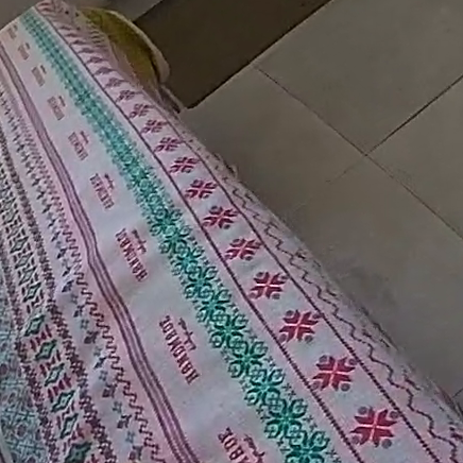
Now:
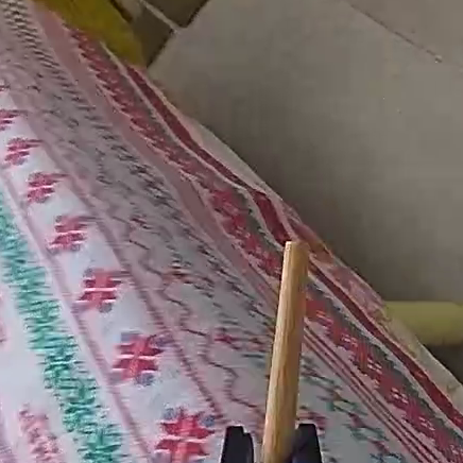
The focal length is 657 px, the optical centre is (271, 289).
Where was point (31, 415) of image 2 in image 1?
[98, 177]
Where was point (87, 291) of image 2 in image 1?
[147, 126]
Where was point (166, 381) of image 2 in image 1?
[180, 149]
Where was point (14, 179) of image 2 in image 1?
[111, 91]
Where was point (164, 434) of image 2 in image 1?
[175, 163]
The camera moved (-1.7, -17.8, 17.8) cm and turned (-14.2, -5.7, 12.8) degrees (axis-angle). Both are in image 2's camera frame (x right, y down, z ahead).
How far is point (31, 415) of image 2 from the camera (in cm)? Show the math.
Same point in image 1: (98, 177)
Lens distortion: too large to triangulate
Depth by eye ≈ 18.8 cm
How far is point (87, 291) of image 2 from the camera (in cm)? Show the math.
Same point in image 1: (147, 126)
Lens distortion: too large to triangulate
Depth by eye ≈ 18.3 cm
